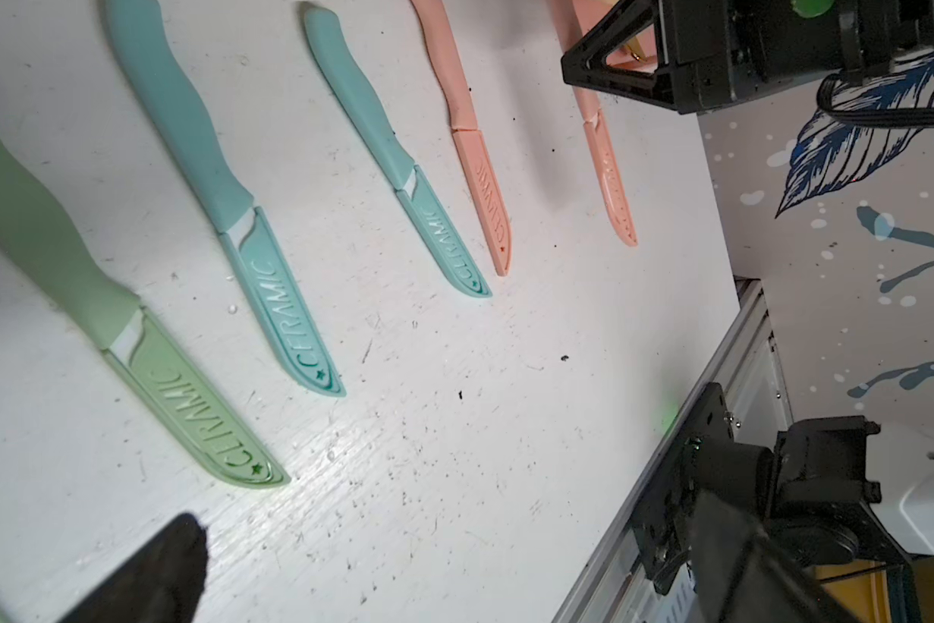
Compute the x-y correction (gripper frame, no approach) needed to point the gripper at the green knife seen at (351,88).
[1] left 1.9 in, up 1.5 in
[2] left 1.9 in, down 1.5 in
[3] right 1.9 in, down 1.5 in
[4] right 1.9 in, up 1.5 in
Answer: 1
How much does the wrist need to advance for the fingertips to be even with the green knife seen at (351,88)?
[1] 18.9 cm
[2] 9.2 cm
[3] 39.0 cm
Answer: 1
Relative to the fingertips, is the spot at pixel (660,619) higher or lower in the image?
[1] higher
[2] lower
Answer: 2
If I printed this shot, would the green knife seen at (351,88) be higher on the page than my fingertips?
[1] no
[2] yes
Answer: 2
